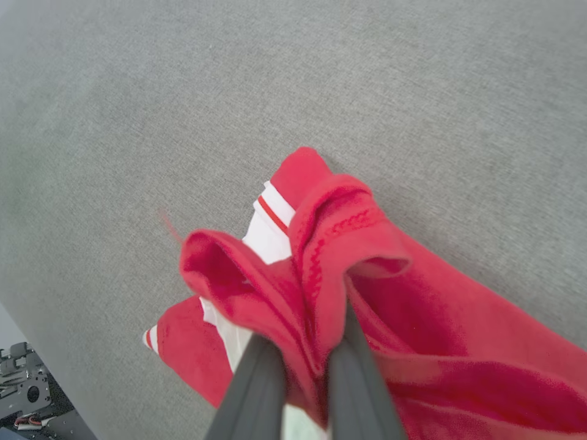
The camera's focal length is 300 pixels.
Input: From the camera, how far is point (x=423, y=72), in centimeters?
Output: Roughly 20.8 cm
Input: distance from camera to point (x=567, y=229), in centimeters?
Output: Roughly 16.1 cm
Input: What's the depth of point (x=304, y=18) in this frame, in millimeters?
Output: Roughly 248 mm
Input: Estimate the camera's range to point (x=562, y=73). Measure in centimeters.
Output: Roughly 19.1 cm
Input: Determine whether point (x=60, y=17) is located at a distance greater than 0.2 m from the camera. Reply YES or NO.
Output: YES
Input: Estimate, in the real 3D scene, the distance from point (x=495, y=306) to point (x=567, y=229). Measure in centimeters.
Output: Roughly 6.6 cm
